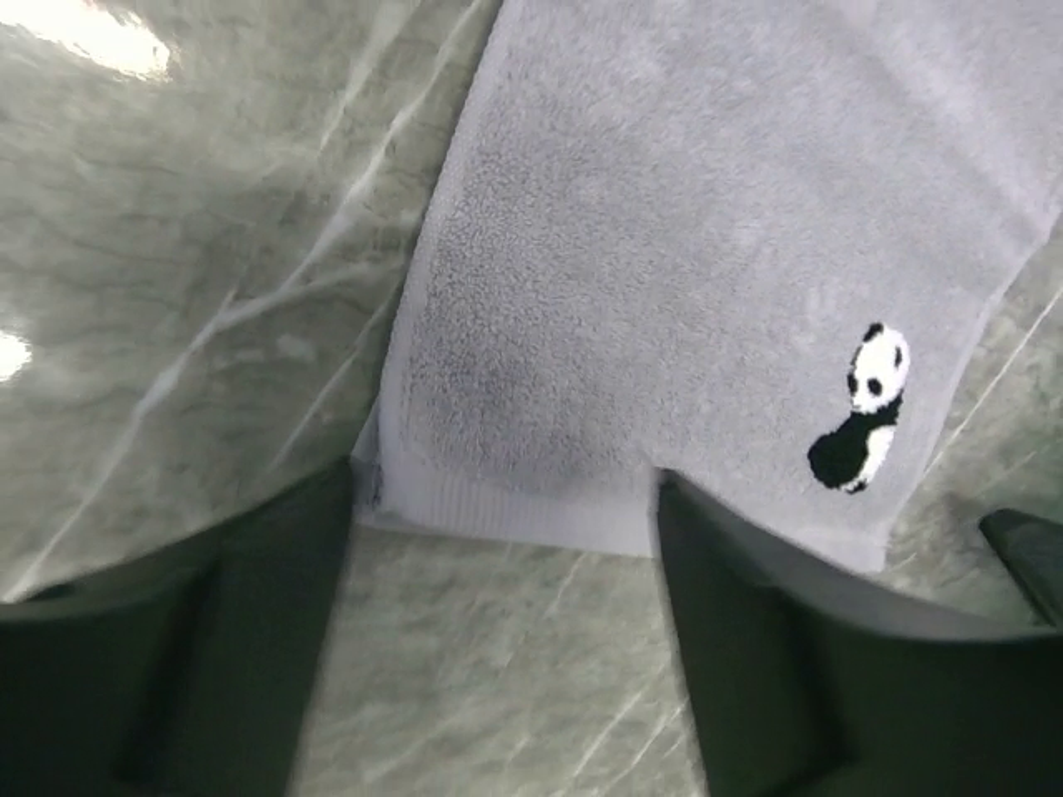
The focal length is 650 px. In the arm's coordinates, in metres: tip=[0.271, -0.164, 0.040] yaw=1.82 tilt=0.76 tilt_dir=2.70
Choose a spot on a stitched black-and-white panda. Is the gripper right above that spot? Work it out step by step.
Stitched black-and-white panda: pixel (847, 457)
Going straight down, the gripper lands at: (447, 436)
Error right in the picture: about 0.172 m
Error up in the picture: about -0.040 m
Picture right, in the arm's axes = (cos(yaw), sin(yaw)) = (cos(1.82), sin(1.82)) = (-0.247, 0.969)
Picture up, in the arm's axes = (-sin(yaw), cos(yaw)) = (-0.969, -0.247)
Move = error right * picture right + error up * picture up = 0.172 * (-0.247, 0.969) + (-0.040) * (-0.969, -0.247) = (-0.004, 0.177) m
New position = tip + move = (0.271, -0.164) + (-0.004, 0.177) = (0.267, 0.013) m
Distance to move = sqrt((-0.004)^2 + 0.177^2) = 0.177 m
Lined up (within 0.02 m)? 0.177 >= 0.02, so no
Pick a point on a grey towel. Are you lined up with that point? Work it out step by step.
Grey towel: pixel (728, 233)
Going straight down, the gripper lands at: (447, 436)
Error right in the picture: about 0.092 m
Error up in the picture: about 0.051 m
Picture right, in the arm's axes = (cos(yaw), sin(yaw)) = (cos(1.82), sin(1.82)) = (-0.247, 0.969)
Picture up, in the arm's axes = (-sin(yaw), cos(yaw)) = (-0.969, -0.247)
Move = error right * picture right + error up * picture up = 0.092 * (-0.247, 0.969) + 0.051 * (-0.969, -0.247) = (-0.072, 0.077) m
New position = tip + move = (0.271, -0.164) + (-0.072, 0.077) = (0.199, -0.087) m
Distance to move = sqrt((-0.072)^2 + 0.077^2) = 0.105 m
Lined up (within 0.02 m)? 0.105 >= 0.02, so no
